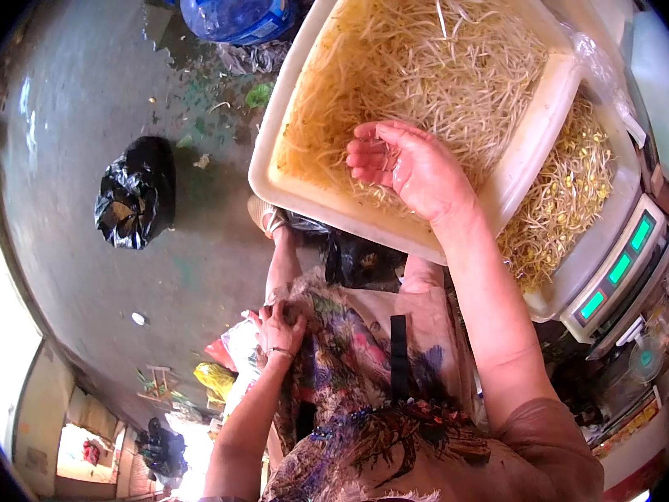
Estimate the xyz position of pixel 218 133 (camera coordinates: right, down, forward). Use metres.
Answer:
(-0.369, -0.370, 0.692)

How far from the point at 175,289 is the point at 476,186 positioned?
4.198 ft

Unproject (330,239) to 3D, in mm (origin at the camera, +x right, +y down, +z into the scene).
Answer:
(-10, -30, 679)

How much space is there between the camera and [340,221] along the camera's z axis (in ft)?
0.917

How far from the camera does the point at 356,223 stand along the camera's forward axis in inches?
11.19

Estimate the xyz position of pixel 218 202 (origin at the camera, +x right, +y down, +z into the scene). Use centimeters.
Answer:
(-41.0, -17.0, 83.0)

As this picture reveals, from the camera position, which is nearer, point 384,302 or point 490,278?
point 490,278

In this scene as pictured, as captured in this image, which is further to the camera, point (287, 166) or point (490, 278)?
point (287, 166)

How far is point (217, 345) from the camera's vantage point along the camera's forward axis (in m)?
1.205

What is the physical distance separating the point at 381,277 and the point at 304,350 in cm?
65.5

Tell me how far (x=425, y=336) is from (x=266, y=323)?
316mm

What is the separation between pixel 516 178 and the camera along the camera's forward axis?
247 millimetres

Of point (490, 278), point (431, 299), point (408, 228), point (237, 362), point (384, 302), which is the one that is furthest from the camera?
point (237, 362)

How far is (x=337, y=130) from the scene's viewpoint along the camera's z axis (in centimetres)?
26.5

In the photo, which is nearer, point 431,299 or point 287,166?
point 287,166

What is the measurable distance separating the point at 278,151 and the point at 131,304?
57.62 inches

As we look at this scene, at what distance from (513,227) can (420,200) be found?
0.622ft

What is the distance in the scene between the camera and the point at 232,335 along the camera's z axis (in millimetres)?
868

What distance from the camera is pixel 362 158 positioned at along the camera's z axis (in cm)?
27.3

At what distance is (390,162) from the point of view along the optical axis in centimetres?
28.2

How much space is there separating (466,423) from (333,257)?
1.609 feet

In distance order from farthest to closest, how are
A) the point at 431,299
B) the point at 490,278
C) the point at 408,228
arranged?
1. the point at 431,299
2. the point at 408,228
3. the point at 490,278

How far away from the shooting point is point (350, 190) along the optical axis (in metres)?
0.304
